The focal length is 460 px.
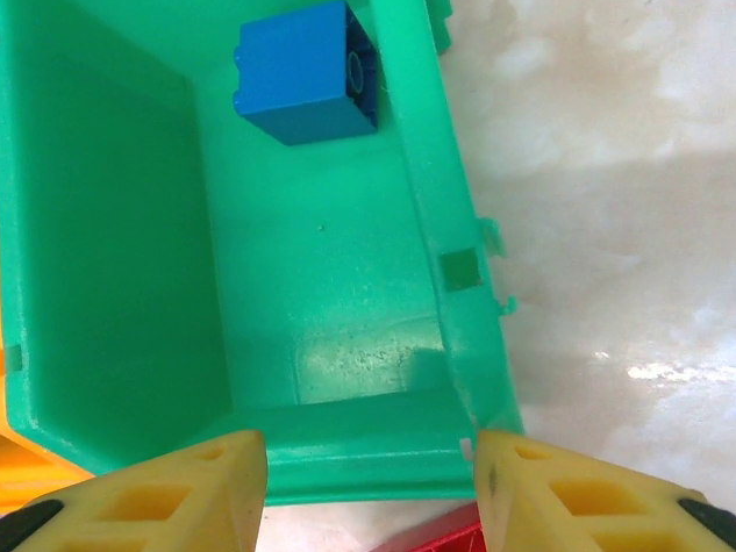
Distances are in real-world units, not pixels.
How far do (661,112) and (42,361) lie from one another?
188 millimetres

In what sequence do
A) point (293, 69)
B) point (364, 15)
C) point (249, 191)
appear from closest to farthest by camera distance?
1. point (293, 69)
2. point (364, 15)
3. point (249, 191)

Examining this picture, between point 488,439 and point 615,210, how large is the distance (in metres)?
0.09

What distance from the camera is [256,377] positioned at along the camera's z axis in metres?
0.18

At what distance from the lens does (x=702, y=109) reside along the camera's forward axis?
0.14 meters

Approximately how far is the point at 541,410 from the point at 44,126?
17.0 cm

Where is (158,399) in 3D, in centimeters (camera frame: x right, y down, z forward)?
(-6.7, 3.9, 14.4)

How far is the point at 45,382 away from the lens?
11.4 cm

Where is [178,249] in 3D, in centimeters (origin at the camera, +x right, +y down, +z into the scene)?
(-6.9, -1.0, 16.7)

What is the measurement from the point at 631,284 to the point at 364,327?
3.43 inches

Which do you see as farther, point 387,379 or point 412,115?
point 387,379

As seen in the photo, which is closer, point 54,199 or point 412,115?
point 412,115

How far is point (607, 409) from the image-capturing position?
13.9 centimetres

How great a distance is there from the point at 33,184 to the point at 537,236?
5.82 inches

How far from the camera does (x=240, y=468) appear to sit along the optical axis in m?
0.08

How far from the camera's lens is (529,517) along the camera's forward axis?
6.4 cm

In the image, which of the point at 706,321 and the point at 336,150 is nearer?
the point at 706,321

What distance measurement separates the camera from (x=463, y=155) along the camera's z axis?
0.16 m

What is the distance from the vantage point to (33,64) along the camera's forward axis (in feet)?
0.42

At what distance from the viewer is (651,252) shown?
0.449ft

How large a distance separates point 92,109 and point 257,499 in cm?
12.8

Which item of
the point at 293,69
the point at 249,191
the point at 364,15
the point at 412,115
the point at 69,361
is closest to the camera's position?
the point at 412,115

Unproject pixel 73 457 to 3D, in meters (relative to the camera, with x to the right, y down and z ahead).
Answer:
(-0.078, 0.048, 0.119)
